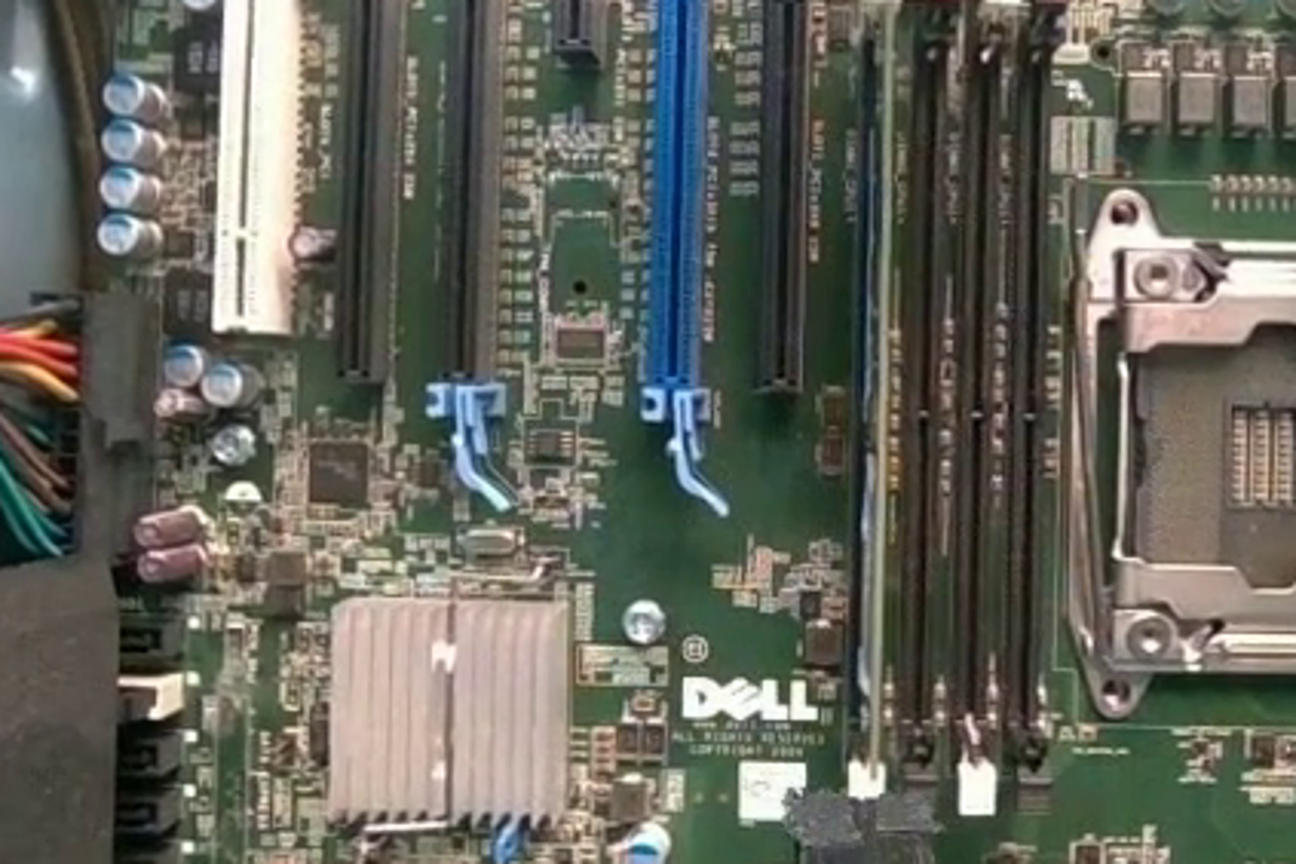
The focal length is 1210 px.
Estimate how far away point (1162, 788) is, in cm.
23.7
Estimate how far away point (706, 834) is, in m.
0.24
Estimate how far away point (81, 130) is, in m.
0.24
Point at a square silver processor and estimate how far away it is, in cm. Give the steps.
Location: (1266, 436)
Edges: (1270, 672), (1279, 244)
Apparent span = sqrt((1279 - 1270)^2 + (672 - 244)^2) = 428 px
Real span ≈ 8.3 cm
Distance = focal length * real span / apparent span = 1210 * 8.3 / 428 = 23.5 cm
